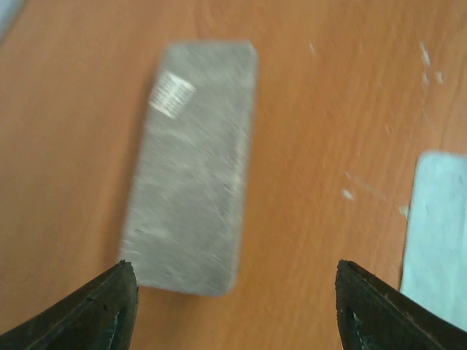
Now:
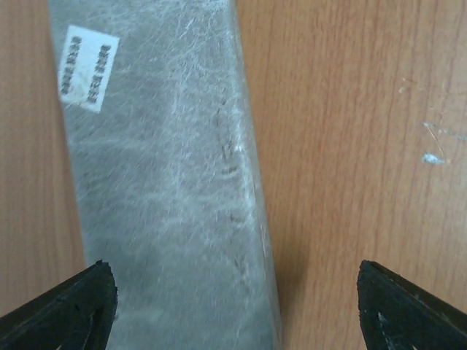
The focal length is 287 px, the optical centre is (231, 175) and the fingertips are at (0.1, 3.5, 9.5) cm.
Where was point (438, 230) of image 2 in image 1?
[345, 237]
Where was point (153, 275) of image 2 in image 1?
[171, 209]
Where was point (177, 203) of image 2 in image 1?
[197, 171]
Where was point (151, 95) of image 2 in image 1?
[201, 115]
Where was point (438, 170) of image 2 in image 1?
[350, 201]
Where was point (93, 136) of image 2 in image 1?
[163, 128]
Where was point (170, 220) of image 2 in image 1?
[191, 180]
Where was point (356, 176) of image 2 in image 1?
[302, 195]
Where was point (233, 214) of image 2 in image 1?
[227, 183]
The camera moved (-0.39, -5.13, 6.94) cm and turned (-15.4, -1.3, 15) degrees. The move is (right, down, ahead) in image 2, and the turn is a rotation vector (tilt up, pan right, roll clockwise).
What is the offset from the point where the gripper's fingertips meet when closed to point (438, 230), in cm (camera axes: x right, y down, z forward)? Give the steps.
In image 1: (345, 237)
Lens distortion: small
With the camera's turn undone = (345, 237) rotated by (15.4, 1.3, -15) degrees = (354, 128)
Disparity in y = 128 - 230 = -102 px
Pixels from centre = 128 - 175 = -47 px
Depth = (focal length * move down - pixels from centre * move ahead) / disparity = (287 * (-5.13) - (-47) * 6.94) / (-102) = (-1472.31 - (-326.18)) / (-102) = -1146.13 / (-102) = 11.2 cm
Right of the camera = (x - centre x) * depth / focal length = (438 - 231) * 11.2 / 287 = 8.1 cm
Down from the camera = (y - centre y) * depth / focal length = (230 - 175) * 11.2 / 287 = 2.1 cm
Offset = (right, down, depth) - fingertips = (8.1, 2.1, 11.2) - (0.1, 3.5, 9.5) = (8.0, -1.4, 1.7) cm
Between the fingers? no
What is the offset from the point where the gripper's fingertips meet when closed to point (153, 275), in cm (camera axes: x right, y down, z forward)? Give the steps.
In image 1: (171, 209)
Lens distortion: small
With the camera's turn undone = (171, 209) rotated by (15.4, 1.3, -15) degrees = (179, 146)
Disparity in y = 146 - 275 = -129 px
Pixels from centre = 146 - 175 = -29 px
Depth = (focal length * move down - pixels from centre * move ahead) / disparity = (287 * (-5.13) - (-29) * 6.94) / (-129) = (-1472.31 - (-201.26)) / (-129) = -1271.05 / (-129) = 9.9 cm
Right of the camera = (x - centre x) * depth / focal length = (153 - 231) * 9.9 / 287 = -2.7 cm
Down from the camera = (y - centre y) * depth / focal length = (275 - 175) * 9.9 / 287 = 3.4 cm
Offset = (right, down, depth) - fingertips = (-2.7, 3.4, 9.9) - (0.1, 3.5, 9.5) = (-2.8, -0.1, 0.4) cm
Between the fingers? maybe
